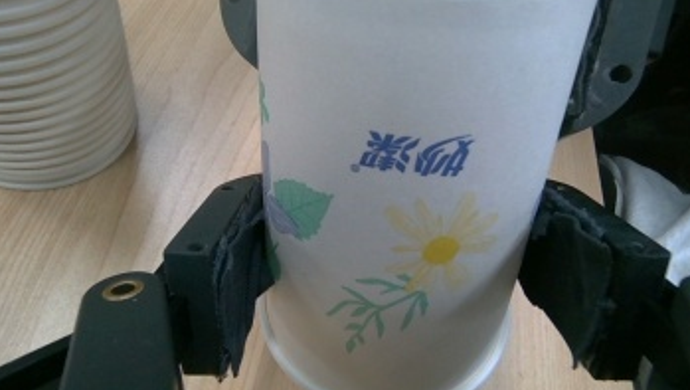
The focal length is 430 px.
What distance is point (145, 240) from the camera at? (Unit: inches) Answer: 6.8
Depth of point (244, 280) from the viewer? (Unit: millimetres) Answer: 85
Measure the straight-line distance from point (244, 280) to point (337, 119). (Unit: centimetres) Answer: 4.0
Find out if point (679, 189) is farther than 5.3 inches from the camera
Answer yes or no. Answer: yes
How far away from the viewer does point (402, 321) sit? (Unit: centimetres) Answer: 8.0
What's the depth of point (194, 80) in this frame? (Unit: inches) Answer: 8.6
